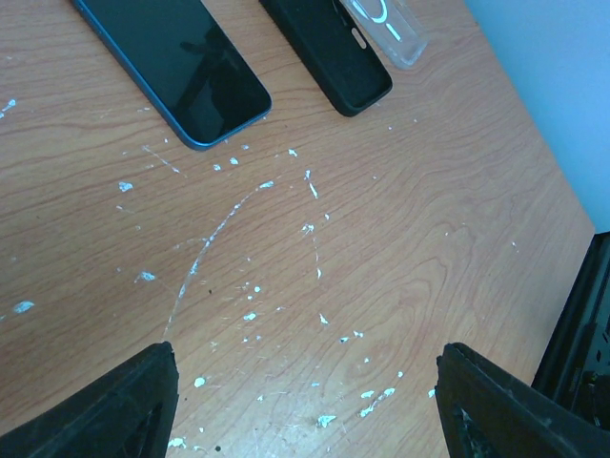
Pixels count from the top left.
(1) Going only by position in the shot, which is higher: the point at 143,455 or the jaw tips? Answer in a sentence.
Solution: The jaw tips are higher in the shot.
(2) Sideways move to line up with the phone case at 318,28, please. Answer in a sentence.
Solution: The off-center distance of the phone case at 318,28 from the gripper centerline is 0.9cm right.
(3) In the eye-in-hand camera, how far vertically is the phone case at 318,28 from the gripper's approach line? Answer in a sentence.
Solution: The gripper's vertical error to the phone case at 318,28, expressed in its own frame, is 9.4cm up.
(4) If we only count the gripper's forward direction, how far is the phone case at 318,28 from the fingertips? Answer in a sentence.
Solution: Looking down the gripper's axis, the fingertips are behind the phone case at 318,28 by 26.2cm.
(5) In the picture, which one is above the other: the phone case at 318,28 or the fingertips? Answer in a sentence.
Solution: In the picture, the phone case at 318,28 is above the fingertips.
